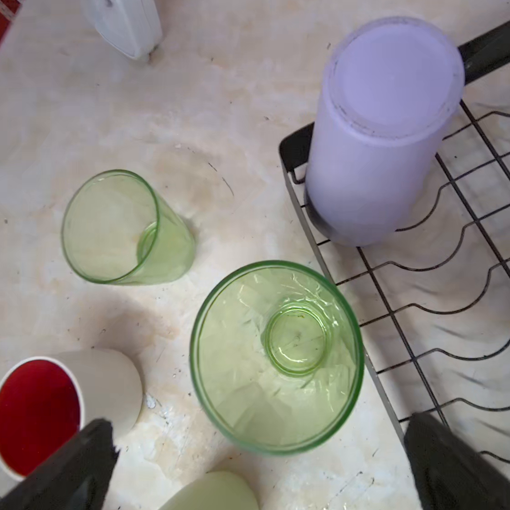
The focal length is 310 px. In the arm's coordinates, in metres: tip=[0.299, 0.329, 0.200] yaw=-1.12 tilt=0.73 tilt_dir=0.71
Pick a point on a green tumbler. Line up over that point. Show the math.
Green tumbler: pixel (276, 359)
Where the gripper would land: (303, 380)
Offset right in the picture ≈ -0.023 m
Offset up in the picture ≈ 0.015 m
Picture right, in the arm's axes = (cos(yaw), sin(yaw)) = (cos(-1.12), sin(-1.12)) = (0.436, -0.900)
Picture up, in the arm's axes = (-sin(yaw), cos(yaw)) = (0.900, 0.436)
Move = offset right × picture right + offset up × picture up = -0.023 × (0.436, -0.900) + 0.015 × (0.900, 0.436) = (0.003, 0.027) m
Goal = tip + move = (0.299, 0.329) + (0.003, 0.027) = (0.302, 0.356) m
Length of the move = √(0.003² + 0.027²) = 0.027 m
Lined up before moving (within 0.02 m)? 0.027 ≥ 0.02, so no
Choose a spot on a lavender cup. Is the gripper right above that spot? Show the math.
Lavender cup: pixel (381, 132)
Where the gripper would land: (303, 380)
Offset right in the picture ≈ 0.050 m
Offset up in the picture ≈ 0.111 m
Picture right, in the arm's axes = (cos(yaw), sin(yaw)) = (cos(-1.12), sin(-1.12)) = (0.436, -0.900)
Picture up, in the arm's axes = (-sin(yaw), cos(yaw)) = (0.900, 0.436)
Move = offset right × picture right + offset up × picture up = 0.050 × (0.436, -0.900) + 0.111 × (0.900, 0.436) = (0.122, 0.003) m
Goal = tip + move = (0.299, 0.329) + (0.122, 0.003) = (0.421, 0.332) m
Length of the move = √(0.122² + 0.003²) = 0.122 m
Lined up (within 0.02 m)? 0.122 ≥ 0.02, so no
